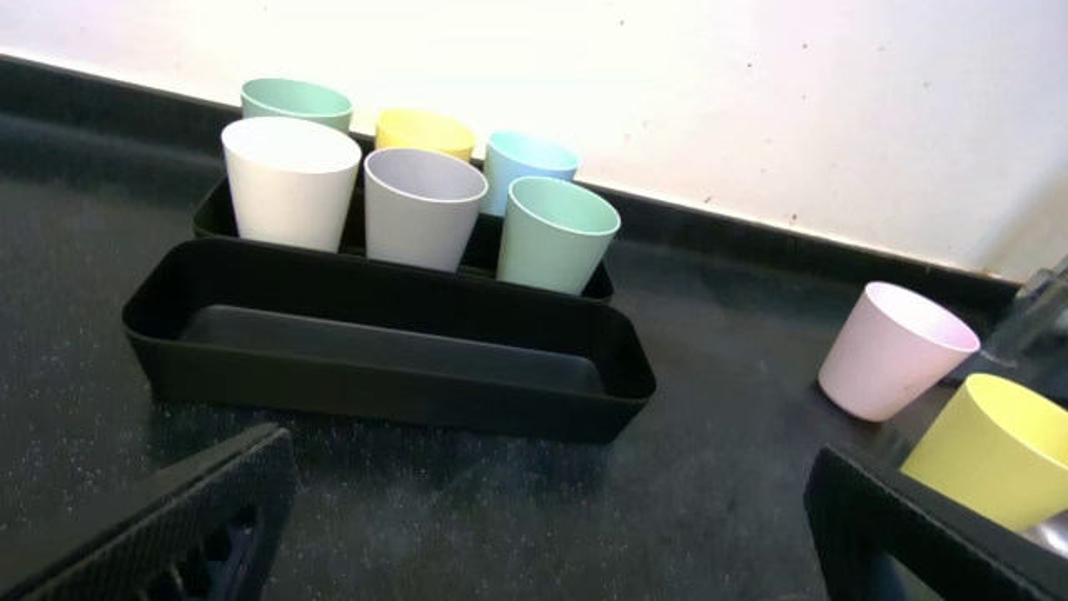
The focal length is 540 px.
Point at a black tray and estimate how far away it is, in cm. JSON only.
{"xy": [272, 326], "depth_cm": 31.0}
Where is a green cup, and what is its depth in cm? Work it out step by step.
Location: (561, 239)
Opposite edges: (503, 225), (608, 245)
Size in the image = sqrt((608 - 503)^2 + (245 - 225)^2) = 107 px
Physical size ≈ 6.6 cm
Distance = focal length * physical size / size in the image = 540 * 6.6 / 107 = 33.3 cm
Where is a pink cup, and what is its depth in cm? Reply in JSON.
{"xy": [903, 343], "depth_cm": 35.0}
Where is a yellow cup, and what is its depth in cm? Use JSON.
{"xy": [988, 458], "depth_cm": 28.3}
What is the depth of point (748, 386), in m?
0.39
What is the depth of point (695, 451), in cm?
32.0
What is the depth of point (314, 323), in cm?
32.1
